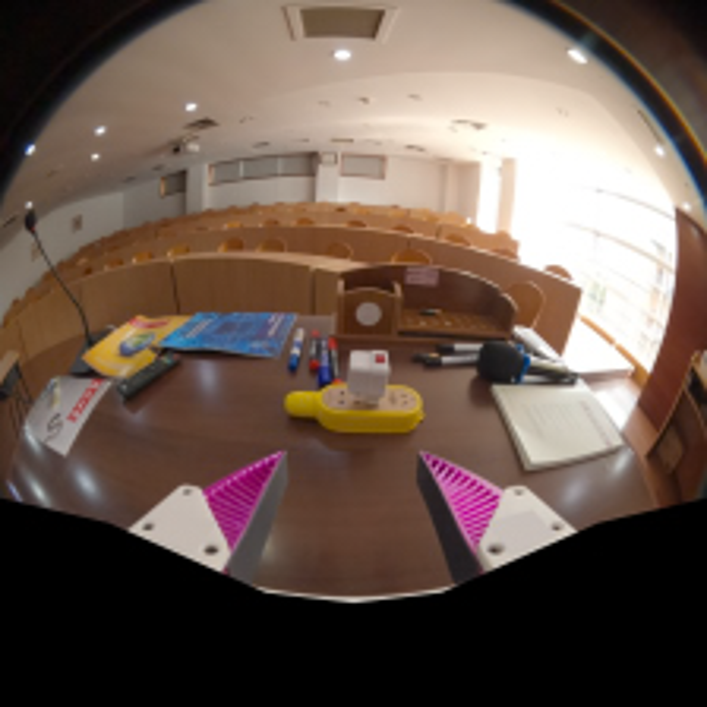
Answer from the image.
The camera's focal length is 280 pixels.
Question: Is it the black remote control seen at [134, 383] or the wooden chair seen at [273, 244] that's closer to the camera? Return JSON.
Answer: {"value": "black remote control"}

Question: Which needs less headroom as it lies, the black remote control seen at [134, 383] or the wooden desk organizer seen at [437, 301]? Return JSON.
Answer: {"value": "black remote control"}

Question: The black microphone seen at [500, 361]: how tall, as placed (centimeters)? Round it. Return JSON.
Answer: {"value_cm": 6}

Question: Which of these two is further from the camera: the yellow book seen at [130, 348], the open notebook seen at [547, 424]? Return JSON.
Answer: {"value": "yellow book"}

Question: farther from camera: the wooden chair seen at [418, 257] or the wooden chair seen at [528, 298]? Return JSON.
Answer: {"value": "wooden chair seen at [418, 257]"}

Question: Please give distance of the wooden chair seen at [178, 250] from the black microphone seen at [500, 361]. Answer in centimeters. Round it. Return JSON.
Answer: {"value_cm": 389}

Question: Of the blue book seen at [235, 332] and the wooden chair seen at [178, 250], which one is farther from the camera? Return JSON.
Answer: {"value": "wooden chair"}

